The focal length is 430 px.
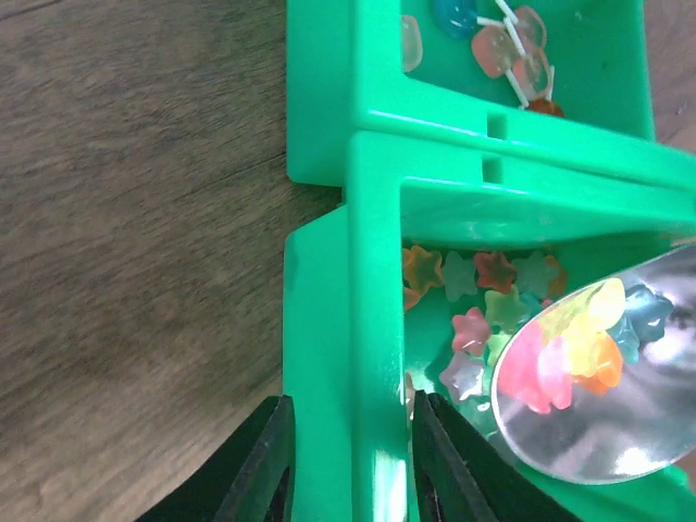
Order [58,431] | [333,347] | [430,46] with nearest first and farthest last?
[333,347], [58,431], [430,46]

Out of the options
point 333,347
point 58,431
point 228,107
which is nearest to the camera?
point 333,347

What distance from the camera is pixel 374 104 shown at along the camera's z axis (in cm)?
8.7

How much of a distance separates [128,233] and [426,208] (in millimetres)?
93

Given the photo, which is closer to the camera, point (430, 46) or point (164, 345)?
point (164, 345)

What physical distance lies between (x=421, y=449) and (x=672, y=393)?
0.103m

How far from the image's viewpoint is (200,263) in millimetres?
143

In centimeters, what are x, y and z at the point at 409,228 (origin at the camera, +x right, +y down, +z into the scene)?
(1.8, -1.1, 13.7)

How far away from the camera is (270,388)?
150 millimetres

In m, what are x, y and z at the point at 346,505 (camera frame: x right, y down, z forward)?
(-0.001, 0.050, 0.089)

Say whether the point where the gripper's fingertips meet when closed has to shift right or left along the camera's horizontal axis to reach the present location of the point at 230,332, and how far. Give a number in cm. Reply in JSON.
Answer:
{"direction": "left", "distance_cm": 4.2}

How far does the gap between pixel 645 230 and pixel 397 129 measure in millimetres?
112

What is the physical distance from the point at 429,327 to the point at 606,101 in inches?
5.23

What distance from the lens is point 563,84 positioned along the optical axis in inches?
8.28

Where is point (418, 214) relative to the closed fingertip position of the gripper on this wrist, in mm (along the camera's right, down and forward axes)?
(18, -49, 24)

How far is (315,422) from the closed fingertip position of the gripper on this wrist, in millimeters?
16

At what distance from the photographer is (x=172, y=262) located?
13.9 cm

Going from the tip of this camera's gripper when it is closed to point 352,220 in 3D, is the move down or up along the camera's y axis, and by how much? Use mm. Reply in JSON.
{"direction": "up", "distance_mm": 44}

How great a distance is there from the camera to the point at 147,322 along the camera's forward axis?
134 millimetres

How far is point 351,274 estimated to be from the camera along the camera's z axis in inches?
3.42

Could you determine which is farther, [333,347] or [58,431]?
[58,431]

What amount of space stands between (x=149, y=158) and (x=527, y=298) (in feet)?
0.519

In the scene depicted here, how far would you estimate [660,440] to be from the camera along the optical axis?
0.131 metres

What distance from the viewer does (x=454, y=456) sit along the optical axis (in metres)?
0.064

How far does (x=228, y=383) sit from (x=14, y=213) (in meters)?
0.081

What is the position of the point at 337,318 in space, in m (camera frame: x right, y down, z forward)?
(-0.003, 0.012, 0.098)

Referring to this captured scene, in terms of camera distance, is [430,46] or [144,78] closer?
[144,78]
